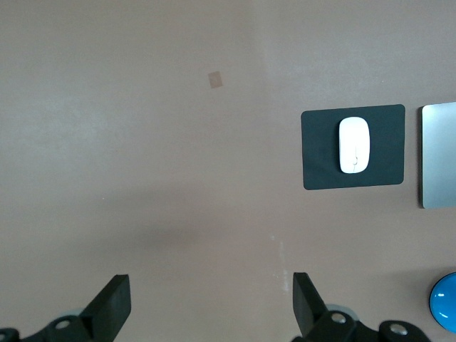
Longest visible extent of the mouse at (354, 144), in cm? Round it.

I make the mouse at (354, 144) about 11 cm.

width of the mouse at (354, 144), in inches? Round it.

Somewhere near 2 in.

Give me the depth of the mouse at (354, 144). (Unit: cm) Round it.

I'd estimate 54 cm.

